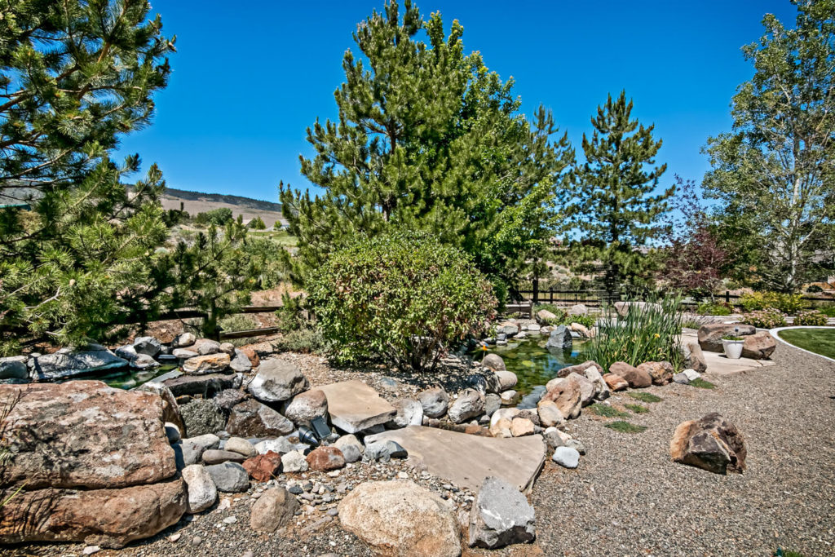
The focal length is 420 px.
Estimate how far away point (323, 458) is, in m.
4.508
